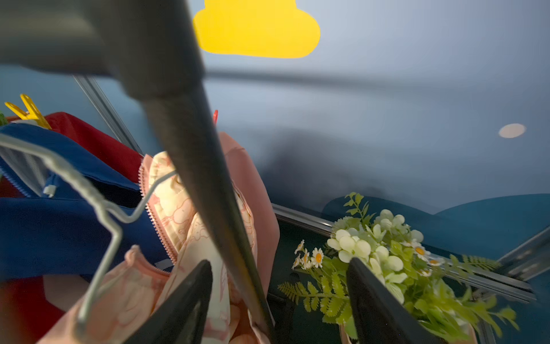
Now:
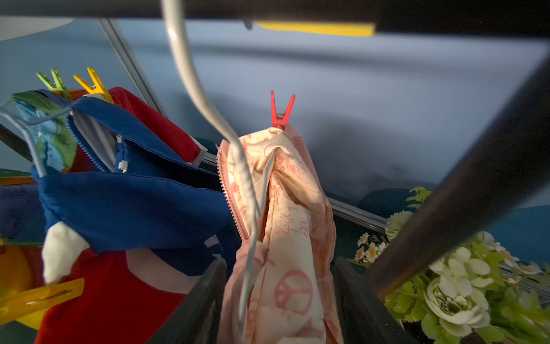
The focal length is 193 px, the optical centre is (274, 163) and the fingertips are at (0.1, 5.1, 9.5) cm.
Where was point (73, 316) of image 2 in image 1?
out of view
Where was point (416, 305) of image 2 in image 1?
[346, 307]
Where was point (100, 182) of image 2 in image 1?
[15, 208]
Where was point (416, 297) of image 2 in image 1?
[347, 299]
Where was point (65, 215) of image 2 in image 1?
out of view
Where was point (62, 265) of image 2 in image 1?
out of view
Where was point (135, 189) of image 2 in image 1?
[58, 212]
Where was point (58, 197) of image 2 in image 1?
out of view
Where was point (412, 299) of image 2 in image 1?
[343, 301]
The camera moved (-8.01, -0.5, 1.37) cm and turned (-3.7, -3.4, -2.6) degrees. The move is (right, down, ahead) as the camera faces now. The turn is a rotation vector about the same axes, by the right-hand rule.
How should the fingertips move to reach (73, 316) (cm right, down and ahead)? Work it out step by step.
In image 1: out of view, so can't triangulate
Depth ~ 19.1 cm
Right of the camera ~ -19.9 cm
Down from the camera ~ 14.1 cm
Offset = (right, down, depth) - fingertips = (-19.9, 14.1, 19.1) - (0.1, 5.1, 9.5) = (-20.0, 9.0, 9.6) cm
Would the fingertips close on that exact spot? no
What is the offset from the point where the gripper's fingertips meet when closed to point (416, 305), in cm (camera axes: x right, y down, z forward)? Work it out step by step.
In image 1: (346, 307)
Lens distortion: small
Corrected for the turn = (346, 307) rotated by (3.7, 3.4, 2.6) degrees = (349, 295)
Shift in x = 349 - 416 = -67 px
Pixels from centre = 349 - 274 = 75 px
Depth = (focal length * move right - pixels from centre * move ahead) / shift = (193 * (-8.01) - 75 * 1.37) / (-67) = (-1545.93 - 102.75) / (-67) = -1648.68 / (-67) = 24.6 cm
Right of the camera ~ 18.2 cm
Down from the camera ~ 17.0 cm
Offset = (right, down, depth) - fingertips = (18.2, 17.0, 24.6) - (0.1, 5.1, 9.5) = (18.1, 11.9, 15.1) cm
Would the fingertips close on that exact spot? no
